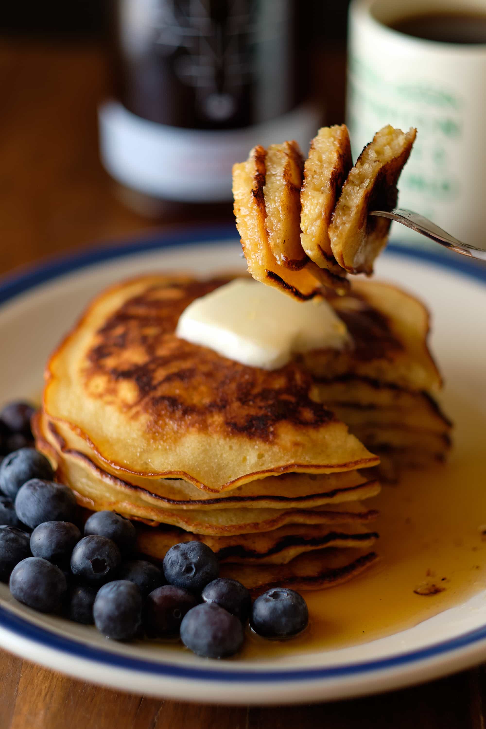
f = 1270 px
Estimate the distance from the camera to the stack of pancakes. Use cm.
33 cm.
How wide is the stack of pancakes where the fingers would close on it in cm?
11 cm.
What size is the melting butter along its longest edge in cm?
5 cm.
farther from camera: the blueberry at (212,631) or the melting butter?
The melting butter.
